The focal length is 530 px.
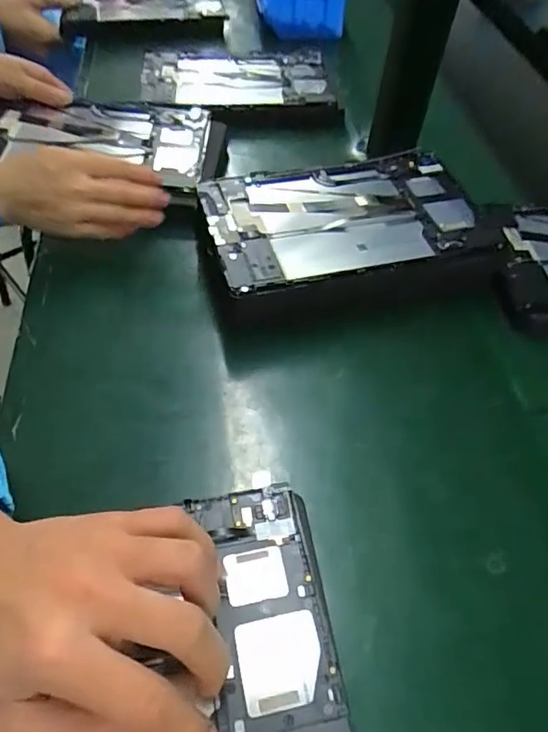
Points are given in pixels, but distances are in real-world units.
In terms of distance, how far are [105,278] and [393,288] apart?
0.862ft

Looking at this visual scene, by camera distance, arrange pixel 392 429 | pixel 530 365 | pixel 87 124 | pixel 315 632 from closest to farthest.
pixel 315 632 < pixel 392 429 < pixel 530 365 < pixel 87 124

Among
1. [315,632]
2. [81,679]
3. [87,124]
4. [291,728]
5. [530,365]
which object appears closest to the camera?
[81,679]

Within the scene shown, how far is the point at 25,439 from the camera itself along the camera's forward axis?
37.7 cm

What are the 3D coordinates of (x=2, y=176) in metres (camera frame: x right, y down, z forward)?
(-0.229, -0.159, 0.450)

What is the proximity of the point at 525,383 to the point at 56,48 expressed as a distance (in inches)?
32.02

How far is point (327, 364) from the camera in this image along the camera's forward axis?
414 mm

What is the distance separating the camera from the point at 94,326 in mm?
446

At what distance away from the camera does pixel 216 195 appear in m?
0.478

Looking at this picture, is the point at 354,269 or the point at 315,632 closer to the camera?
the point at 315,632

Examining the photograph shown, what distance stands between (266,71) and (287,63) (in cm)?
3.1

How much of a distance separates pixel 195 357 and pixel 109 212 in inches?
6.23

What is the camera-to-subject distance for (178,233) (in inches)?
21.07

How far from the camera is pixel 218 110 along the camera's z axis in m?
0.621

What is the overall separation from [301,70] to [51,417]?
57.8cm

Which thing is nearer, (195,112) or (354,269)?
(354,269)

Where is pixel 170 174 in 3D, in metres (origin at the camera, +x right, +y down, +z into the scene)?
(-0.106, -0.196, 0.546)

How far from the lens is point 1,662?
0.214 m

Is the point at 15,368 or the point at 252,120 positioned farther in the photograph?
the point at 252,120

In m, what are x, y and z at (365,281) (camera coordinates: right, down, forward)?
(0.071, -0.066, 0.417)

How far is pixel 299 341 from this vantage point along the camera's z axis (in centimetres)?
42.0

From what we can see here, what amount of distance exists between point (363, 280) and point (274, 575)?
0.752 feet

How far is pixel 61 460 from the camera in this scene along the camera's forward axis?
0.368 m
